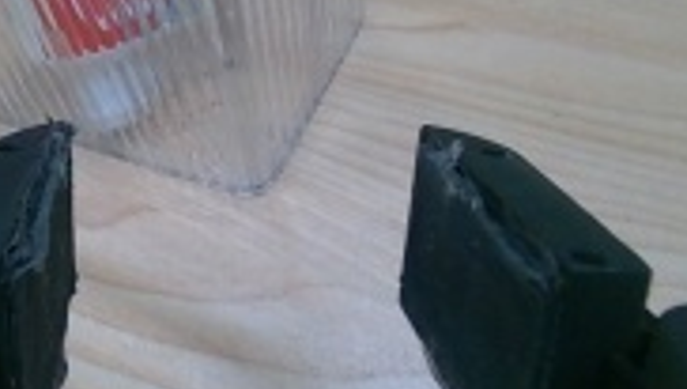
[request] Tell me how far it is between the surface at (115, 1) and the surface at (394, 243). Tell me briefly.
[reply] Taking depth into account, the surface at (115, 1) and the surface at (394, 243) are 9.0cm apart.
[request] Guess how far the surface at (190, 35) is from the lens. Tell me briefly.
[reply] The surface at (190, 35) sits 17.0cm from the camera.
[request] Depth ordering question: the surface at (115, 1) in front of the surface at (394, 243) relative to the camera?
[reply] yes
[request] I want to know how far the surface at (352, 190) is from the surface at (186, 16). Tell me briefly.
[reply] The direct distance between the surface at (352, 190) and the surface at (186, 16) works out to 7.3cm.
